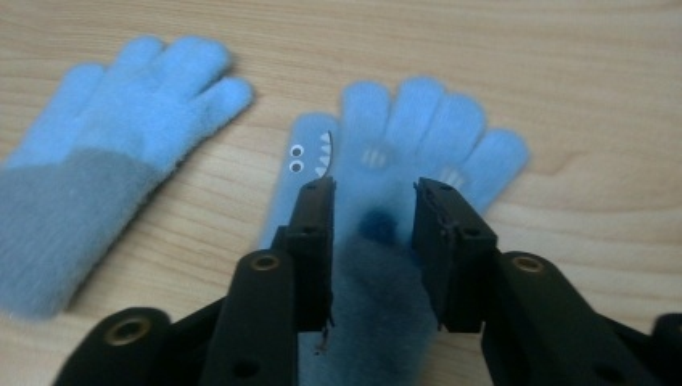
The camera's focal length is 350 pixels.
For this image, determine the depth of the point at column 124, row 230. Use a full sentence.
From the lens, the point at column 124, row 230 is about 13.5 cm away.
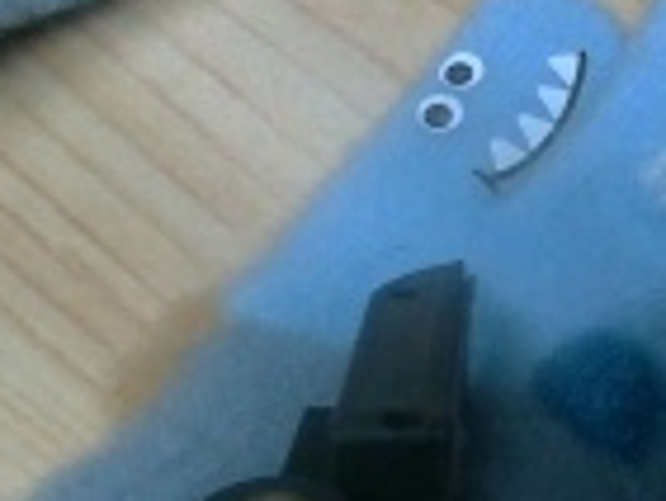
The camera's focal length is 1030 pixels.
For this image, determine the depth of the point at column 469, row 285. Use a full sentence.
From the lens, the point at column 469, row 285 is about 11.7 cm away.
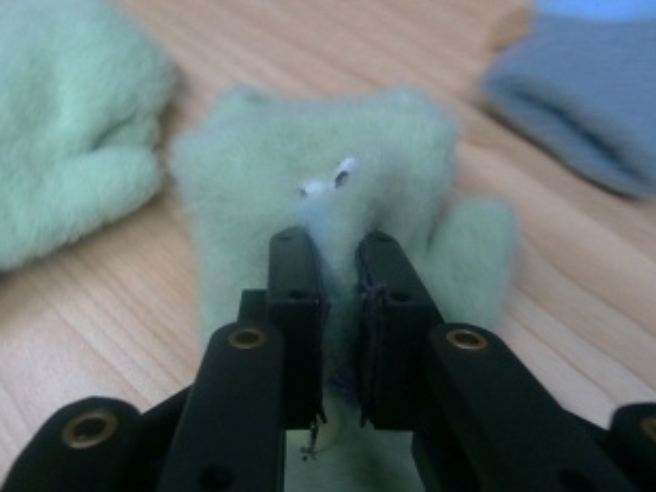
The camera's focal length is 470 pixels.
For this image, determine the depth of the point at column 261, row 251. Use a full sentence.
From the lens, the point at column 261, row 251 is about 9.4 cm away.
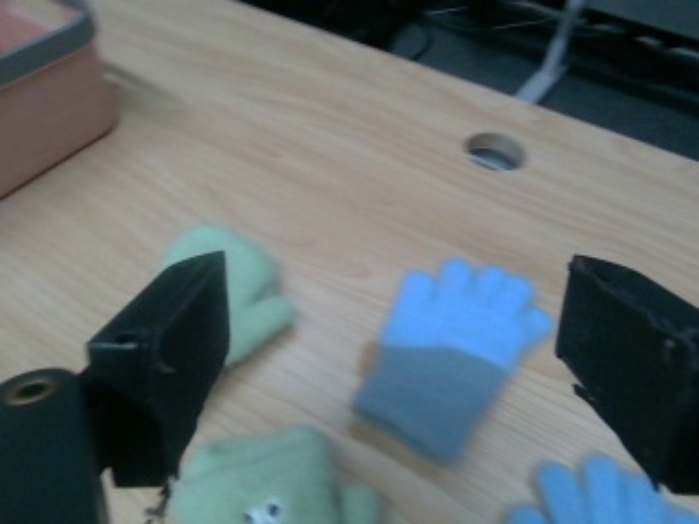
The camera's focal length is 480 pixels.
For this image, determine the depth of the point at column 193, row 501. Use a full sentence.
From the lens, the point at column 193, row 501 is about 19.7 cm away.
